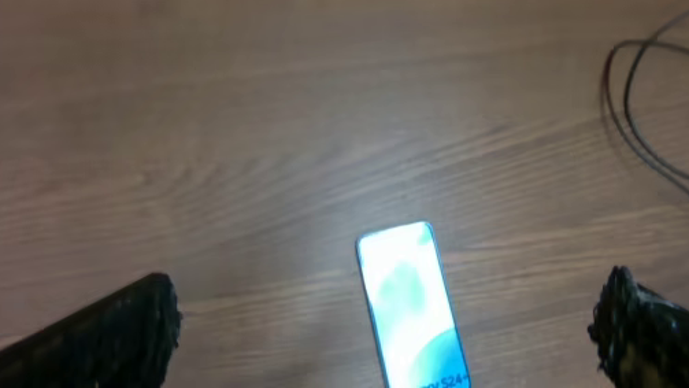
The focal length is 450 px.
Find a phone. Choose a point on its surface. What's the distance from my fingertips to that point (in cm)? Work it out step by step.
Where the fingertips would meet: pixel (391, 300), depth: about 9.5 cm
Phone: pixel (423, 362), depth: about 40.0 cm
Ahead = object depth - fingertip depth = 40.0 - 9.5 = 30.5 cm
Right of the fingertips: about 2.6 cm
Down from the fingertips: about 16.5 cm
Total distance = sqrt(ahead^2 + right^2 + down^2) = sqrt(30.5^2 + 2.6^2 + 16.5^2) = 34.8 cm
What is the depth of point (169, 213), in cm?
40.7
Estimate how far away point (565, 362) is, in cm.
43.2
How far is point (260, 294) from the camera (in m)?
0.40
